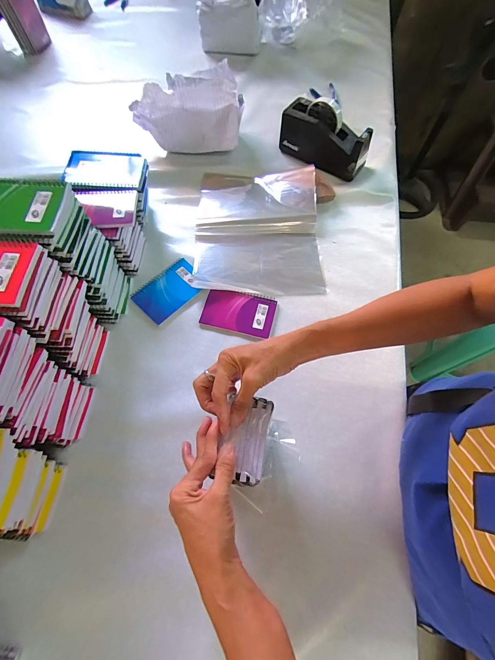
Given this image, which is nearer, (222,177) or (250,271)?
(250,271)

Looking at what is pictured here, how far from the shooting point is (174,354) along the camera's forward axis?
537 millimetres

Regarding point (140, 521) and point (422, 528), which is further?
point (140, 521)

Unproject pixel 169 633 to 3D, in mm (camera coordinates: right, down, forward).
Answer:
(-96, 375, 375)

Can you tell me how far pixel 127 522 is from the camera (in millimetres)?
435

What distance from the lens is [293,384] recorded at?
0.512 m

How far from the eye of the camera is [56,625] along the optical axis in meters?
0.379

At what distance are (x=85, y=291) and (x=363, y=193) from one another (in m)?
0.634

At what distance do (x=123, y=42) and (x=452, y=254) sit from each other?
182.8 centimetres

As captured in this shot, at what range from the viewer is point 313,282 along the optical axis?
607 millimetres

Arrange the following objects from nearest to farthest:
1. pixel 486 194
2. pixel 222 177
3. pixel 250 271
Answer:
pixel 250 271, pixel 222 177, pixel 486 194

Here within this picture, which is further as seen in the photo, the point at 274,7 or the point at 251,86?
the point at 274,7

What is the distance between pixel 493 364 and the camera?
906 mm

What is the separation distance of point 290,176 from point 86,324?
537 millimetres

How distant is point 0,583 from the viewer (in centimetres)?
39.8

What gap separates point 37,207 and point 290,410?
1.499 feet

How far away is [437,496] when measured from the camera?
328 millimetres

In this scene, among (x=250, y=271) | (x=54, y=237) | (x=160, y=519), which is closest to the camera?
(x=54, y=237)

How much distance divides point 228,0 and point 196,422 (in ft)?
3.712

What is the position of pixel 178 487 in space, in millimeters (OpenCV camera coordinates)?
(-70, 160, 308)

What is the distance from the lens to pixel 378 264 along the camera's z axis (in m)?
0.628

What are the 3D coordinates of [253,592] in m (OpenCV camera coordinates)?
(0.005, 0.234, 0.271)

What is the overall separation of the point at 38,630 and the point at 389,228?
87.4cm
